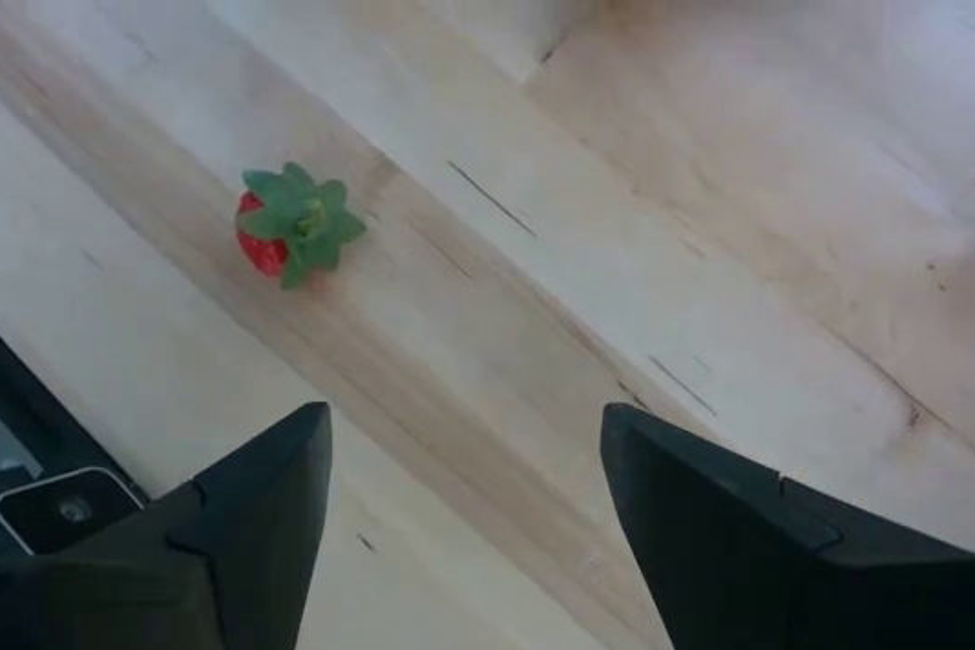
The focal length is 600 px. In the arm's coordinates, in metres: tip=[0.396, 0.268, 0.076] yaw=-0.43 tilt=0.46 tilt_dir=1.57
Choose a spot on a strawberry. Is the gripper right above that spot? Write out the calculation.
Strawberry: at (296, 225)
Spot straight below the gripper: (513, 403)
Offset right in the picture ≈ -0.061 m
Offset up in the picture ≈ 0.052 m
Picture right, in the arm's axes = (cos(yaw), sin(yaw)) = (cos(-0.43), sin(-0.43)) = (0.909, -0.417)
Picture up, in the arm's axes = (-sin(yaw), cos(yaw)) = (0.417, 0.909)
Move = offset right · picture right + offset up · picture up = -0.061 · (0.909, -0.417) + 0.052 · (0.417, 0.909) = (-0.034, 0.073) m
Target = tip + move = (0.396, 0.268) + (-0.034, 0.073) = (0.362, 0.341) m
Distance to move = √((-0.034)² + 0.073²) = 0.081 m
Lined up (within 0.02 m)? 0.081 ≥ 0.02, so no
